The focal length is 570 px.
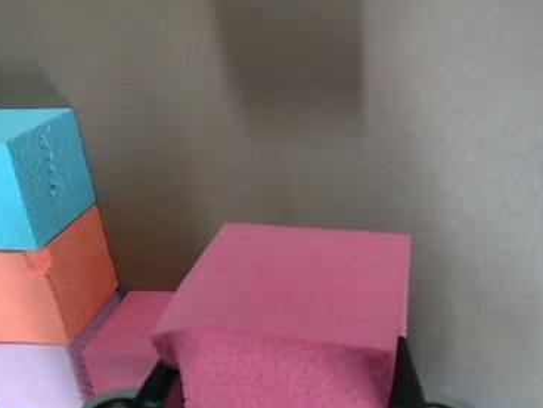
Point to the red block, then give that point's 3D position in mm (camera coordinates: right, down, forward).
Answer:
(292, 300), at (5, 23, 142)

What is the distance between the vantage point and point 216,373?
13.6 centimetres

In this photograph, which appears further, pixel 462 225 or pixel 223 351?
pixel 462 225

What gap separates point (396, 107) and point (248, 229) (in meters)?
0.140

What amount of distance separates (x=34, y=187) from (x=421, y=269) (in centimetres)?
21.0

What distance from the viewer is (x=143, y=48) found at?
0.303 meters

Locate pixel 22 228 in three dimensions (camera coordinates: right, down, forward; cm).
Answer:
(-12.4, 1.2, 30.0)

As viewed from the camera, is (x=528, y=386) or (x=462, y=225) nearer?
(x=462, y=225)

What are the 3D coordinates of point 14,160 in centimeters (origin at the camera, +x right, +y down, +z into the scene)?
(-12.3, -2.1, 28.6)

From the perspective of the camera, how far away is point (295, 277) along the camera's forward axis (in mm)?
152

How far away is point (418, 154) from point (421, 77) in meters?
0.041

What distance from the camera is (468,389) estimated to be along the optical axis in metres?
0.349

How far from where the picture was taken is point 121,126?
0.327 meters

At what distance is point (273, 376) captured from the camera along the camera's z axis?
0.434 ft

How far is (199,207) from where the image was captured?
33.8 cm

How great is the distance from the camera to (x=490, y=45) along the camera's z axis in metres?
0.259

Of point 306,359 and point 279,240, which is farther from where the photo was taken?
point 279,240

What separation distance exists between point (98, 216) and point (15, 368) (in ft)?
0.318
